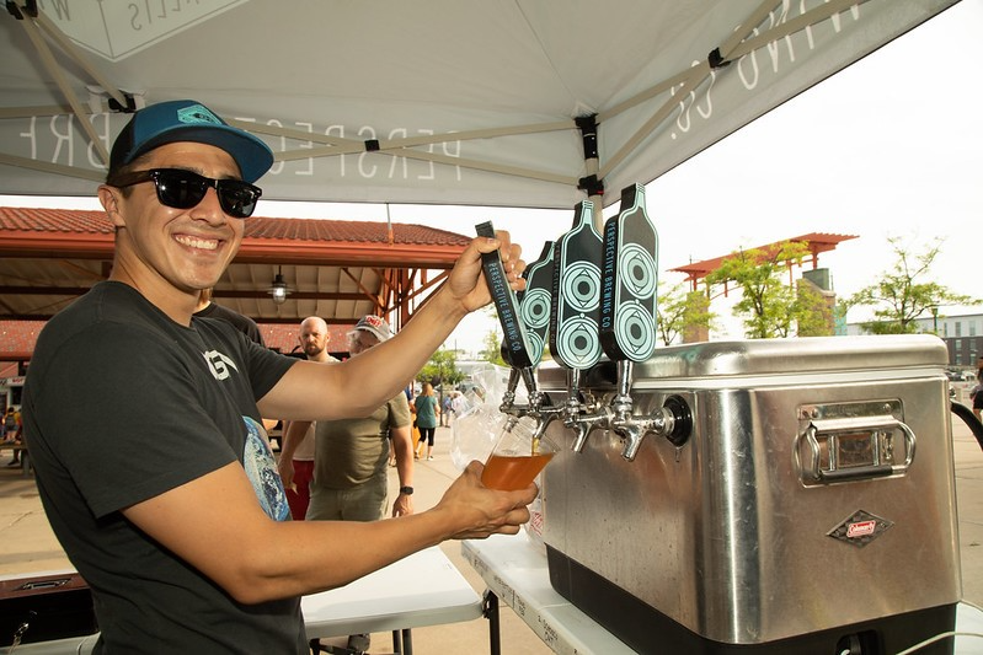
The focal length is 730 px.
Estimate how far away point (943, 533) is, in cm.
84.6
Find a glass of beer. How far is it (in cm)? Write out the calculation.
Pixel: (517, 456)
Endpoints: (491, 488), (535, 423)
Apparent span = sqrt((535 - 491)^2 + (488 - 423)^2) = 78 px
Physical span: about 9.5 cm
Depth = focal length * physical span / apparent span = 730 * 9.5 / 78 = 88.9 cm
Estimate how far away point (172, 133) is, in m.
0.921
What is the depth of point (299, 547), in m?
0.748
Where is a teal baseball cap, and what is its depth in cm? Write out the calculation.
Pixel: (190, 129)
Endpoints: (123, 128), (272, 151)
Apparent span = sqrt((272 - 123)^2 + (151 - 128)^2) = 151 px
Physical span: about 19.0 cm
Depth = focal length * physical span / apparent span = 730 * 19.0 / 151 = 91.9 cm
